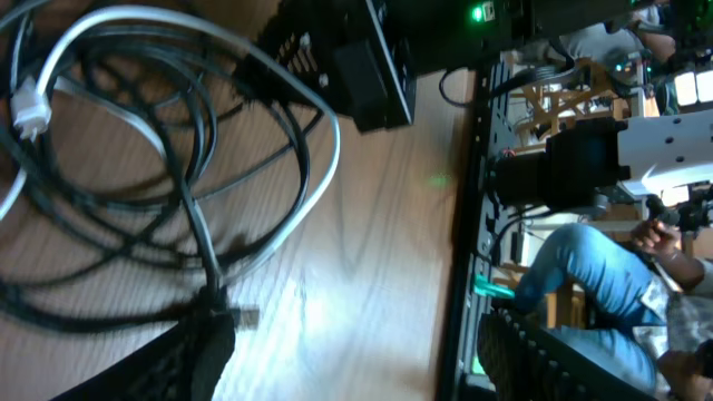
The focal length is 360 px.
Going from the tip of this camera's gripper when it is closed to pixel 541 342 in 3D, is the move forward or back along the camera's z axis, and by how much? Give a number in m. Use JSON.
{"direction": "back", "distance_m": 0.018}

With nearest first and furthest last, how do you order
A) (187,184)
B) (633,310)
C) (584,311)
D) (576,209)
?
(187,184)
(576,209)
(633,310)
(584,311)

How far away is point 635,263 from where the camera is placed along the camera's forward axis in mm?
1106

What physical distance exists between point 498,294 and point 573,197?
0.454 feet

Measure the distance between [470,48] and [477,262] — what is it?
306mm

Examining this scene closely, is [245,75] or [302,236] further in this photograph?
[302,236]

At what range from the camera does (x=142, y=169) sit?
0.204m

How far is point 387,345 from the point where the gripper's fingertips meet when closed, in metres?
0.260

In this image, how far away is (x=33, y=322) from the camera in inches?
6.60

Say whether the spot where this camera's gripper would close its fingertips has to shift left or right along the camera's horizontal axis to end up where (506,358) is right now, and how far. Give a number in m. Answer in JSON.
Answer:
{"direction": "right", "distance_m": 0.036}

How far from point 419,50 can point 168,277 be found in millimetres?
185

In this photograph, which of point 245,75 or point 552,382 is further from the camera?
point 245,75

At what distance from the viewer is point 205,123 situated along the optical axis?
22.7 centimetres

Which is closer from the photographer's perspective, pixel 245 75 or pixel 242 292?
pixel 245 75

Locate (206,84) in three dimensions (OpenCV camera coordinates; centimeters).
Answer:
(-9.9, -7.6, 23.5)

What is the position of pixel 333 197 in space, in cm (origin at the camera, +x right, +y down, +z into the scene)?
(-2.1, -0.3, 30.3)

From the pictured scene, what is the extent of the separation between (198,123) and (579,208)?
0.364 metres

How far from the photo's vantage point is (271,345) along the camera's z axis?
0.828 ft

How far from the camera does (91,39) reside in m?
0.181

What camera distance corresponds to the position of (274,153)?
266 mm

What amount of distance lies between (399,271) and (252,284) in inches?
6.15

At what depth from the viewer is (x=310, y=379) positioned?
10.75 inches

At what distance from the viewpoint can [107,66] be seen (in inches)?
7.73

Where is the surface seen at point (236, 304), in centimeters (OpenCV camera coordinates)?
(-8.1, 6.8, 23.8)

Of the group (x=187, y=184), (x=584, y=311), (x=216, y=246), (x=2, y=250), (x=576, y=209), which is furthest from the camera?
(x=584, y=311)

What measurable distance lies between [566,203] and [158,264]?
1.231 ft

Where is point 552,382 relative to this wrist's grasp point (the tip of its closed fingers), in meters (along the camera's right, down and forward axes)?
(0.038, 0.001, -0.027)
